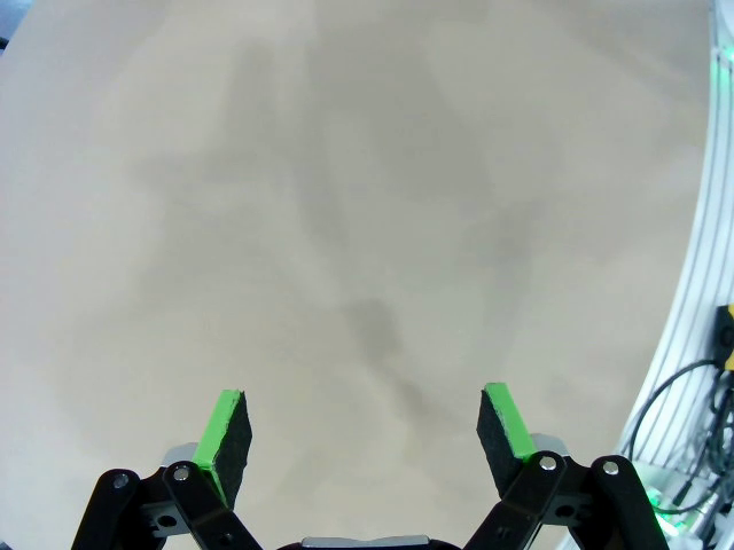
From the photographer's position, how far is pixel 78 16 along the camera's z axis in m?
0.224

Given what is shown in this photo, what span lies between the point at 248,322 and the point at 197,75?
0.163 m

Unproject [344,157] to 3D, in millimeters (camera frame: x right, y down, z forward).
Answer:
(-12, -72, 236)

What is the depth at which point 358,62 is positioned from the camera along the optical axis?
0.235 m

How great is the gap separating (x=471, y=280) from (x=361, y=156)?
9.8cm

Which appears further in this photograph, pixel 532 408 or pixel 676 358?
pixel 676 358

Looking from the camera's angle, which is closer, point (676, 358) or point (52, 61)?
point (52, 61)

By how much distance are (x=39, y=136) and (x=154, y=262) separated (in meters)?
0.147

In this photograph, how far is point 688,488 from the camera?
0.347m

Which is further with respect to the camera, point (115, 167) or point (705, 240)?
point (705, 240)

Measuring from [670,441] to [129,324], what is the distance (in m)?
0.577

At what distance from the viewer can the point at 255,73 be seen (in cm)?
23.3

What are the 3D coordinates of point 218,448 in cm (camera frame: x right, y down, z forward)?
(-4.1, 4.6, 10.4)

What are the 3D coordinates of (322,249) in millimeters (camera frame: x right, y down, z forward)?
(-25, -18, 238)

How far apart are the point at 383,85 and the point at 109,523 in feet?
0.822

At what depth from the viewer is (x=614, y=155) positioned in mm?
242

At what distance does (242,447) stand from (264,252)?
0.440 feet

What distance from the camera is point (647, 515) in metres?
0.067

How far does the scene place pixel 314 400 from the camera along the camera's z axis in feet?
0.788

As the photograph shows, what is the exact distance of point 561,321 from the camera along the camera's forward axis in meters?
0.244

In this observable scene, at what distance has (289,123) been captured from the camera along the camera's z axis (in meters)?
0.235
